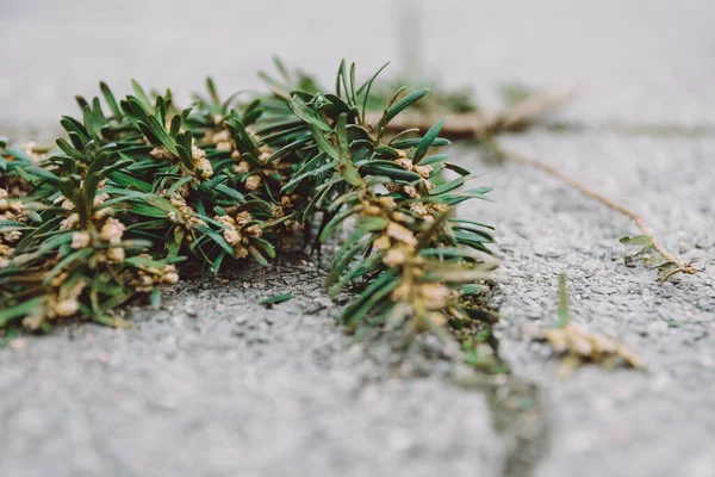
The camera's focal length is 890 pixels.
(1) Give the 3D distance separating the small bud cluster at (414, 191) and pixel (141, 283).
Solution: 97 mm
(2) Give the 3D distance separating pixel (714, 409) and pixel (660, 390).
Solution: 16 mm
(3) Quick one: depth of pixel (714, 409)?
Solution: 263 mm
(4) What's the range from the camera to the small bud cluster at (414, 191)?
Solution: 304 mm
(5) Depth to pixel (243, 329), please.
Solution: 295 mm
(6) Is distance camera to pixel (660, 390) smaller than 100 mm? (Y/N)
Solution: N
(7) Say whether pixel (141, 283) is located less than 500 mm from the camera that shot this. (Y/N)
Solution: Y
